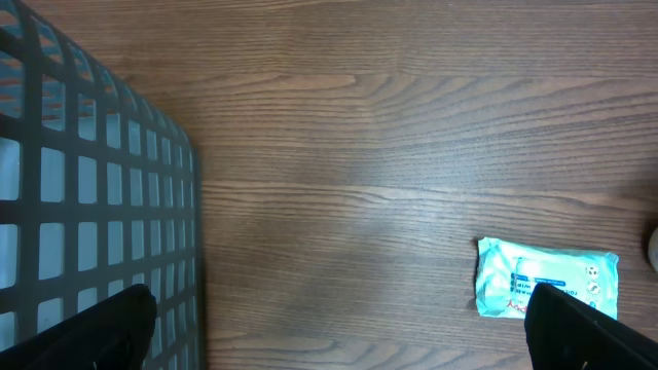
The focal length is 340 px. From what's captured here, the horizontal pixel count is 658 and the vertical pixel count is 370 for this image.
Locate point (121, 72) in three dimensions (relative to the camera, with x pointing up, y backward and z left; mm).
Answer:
(136, -397, 250)

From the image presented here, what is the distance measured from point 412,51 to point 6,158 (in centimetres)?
34.8

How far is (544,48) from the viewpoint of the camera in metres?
0.352

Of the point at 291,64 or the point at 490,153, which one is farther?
the point at 291,64

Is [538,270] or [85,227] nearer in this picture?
[85,227]

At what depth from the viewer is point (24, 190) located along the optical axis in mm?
147

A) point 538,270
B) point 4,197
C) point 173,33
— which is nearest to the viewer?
point 4,197

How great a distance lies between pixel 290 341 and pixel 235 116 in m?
0.253

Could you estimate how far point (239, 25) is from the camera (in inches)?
15.26

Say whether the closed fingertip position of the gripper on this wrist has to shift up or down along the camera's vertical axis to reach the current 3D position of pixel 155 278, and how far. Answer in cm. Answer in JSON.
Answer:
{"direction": "down", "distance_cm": 3.5}

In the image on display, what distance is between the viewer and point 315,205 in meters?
0.361

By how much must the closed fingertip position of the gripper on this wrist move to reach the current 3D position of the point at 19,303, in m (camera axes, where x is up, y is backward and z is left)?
(-0.016, -0.046, 0.132)

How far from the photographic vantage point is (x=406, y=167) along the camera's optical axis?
0.355 meters

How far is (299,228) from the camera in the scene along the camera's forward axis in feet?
1.182

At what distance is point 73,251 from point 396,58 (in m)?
0.333

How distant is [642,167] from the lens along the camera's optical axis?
0.333 meters

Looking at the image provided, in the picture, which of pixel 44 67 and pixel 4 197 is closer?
pixel 4 197

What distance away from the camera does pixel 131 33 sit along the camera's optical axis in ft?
1.313

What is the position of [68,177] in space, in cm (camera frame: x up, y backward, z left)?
(0.5, -17.2, 13.6)

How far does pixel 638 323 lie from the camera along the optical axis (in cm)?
32.1

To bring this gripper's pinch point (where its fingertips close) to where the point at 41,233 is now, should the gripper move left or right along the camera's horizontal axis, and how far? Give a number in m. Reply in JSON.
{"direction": "left", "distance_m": 0.133}

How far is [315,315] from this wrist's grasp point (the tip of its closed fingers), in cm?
27.6

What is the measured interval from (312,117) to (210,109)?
0.389 feet

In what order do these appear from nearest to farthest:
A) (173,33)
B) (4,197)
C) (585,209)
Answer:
(4,197)
(585,209)
(173,33)

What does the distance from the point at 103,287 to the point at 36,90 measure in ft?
0.359

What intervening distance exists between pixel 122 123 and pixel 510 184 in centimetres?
34.9

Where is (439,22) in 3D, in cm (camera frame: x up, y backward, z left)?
(18.1, -36.6, -12.0)
